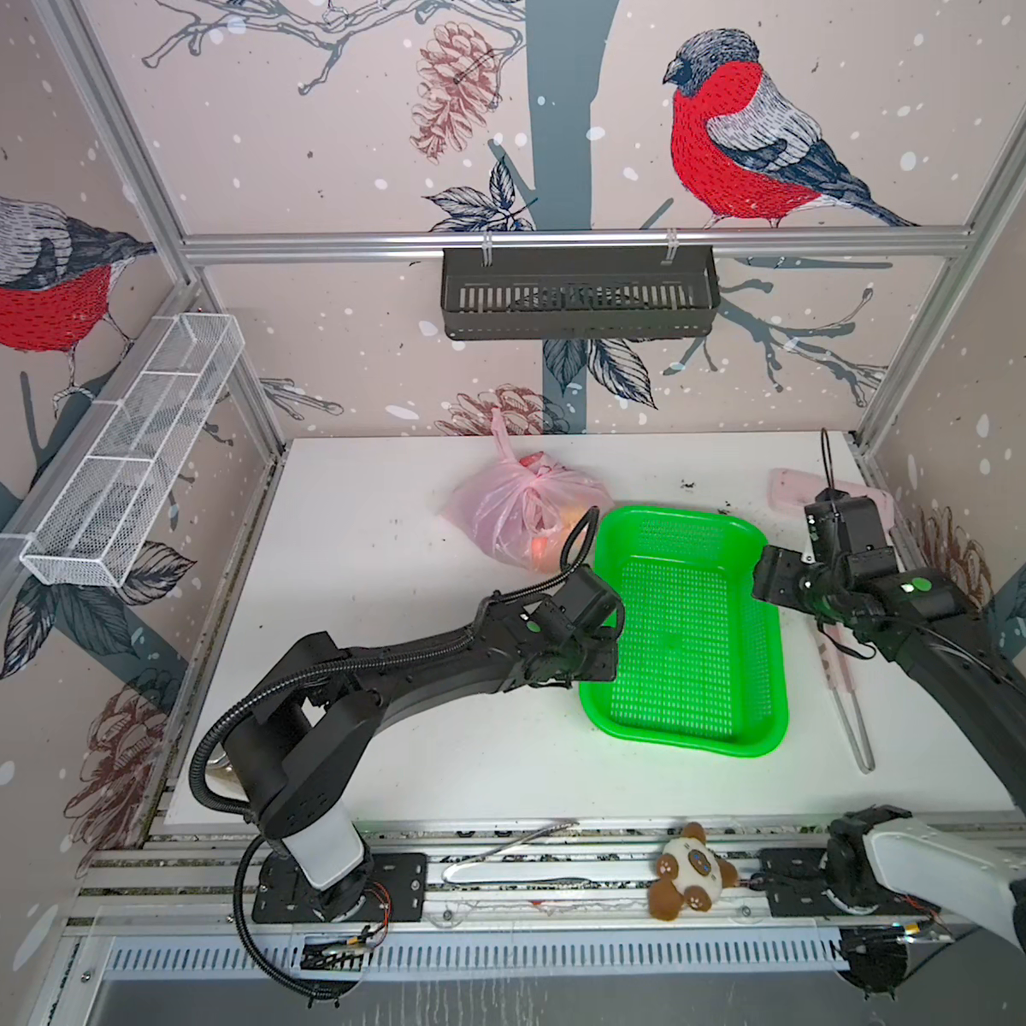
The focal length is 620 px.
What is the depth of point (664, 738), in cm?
77.1
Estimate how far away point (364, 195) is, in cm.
93.2
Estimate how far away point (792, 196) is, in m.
0.937
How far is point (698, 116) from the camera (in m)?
0.864
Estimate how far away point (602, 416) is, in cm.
127.0
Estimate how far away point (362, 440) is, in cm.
128.1
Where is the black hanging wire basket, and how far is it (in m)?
(487, 293), 0.974 m
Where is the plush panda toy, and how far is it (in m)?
(690, 872), 0.729 m
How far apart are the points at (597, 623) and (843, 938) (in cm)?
46.1
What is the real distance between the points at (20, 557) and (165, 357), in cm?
37.3
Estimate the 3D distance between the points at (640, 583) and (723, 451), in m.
0.401
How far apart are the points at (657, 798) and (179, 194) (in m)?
1.098
